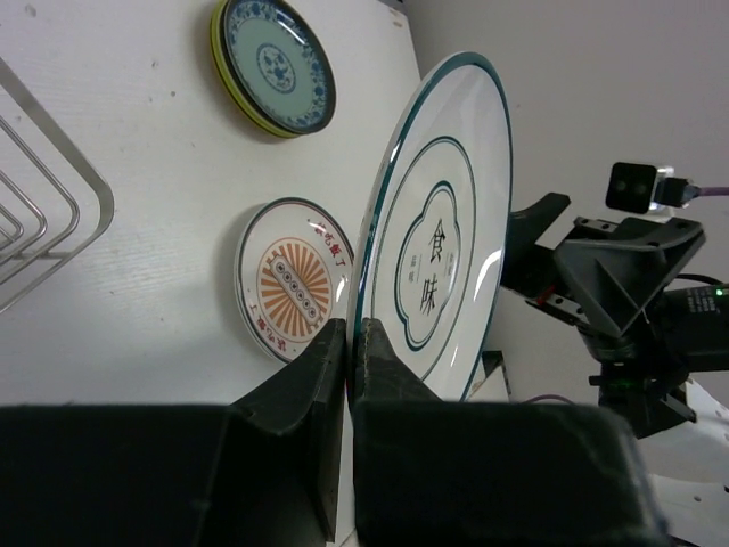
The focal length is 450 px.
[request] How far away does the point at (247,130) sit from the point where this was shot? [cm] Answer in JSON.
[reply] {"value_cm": 45.0}
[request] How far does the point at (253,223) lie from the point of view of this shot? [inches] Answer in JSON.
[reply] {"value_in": 16.9}
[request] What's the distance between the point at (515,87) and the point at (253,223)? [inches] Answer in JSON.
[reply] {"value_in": 22.0}
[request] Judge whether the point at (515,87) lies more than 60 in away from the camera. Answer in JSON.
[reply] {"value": false}
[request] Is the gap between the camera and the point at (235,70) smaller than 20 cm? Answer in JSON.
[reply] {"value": false}
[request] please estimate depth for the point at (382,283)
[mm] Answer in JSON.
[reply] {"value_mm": 154}
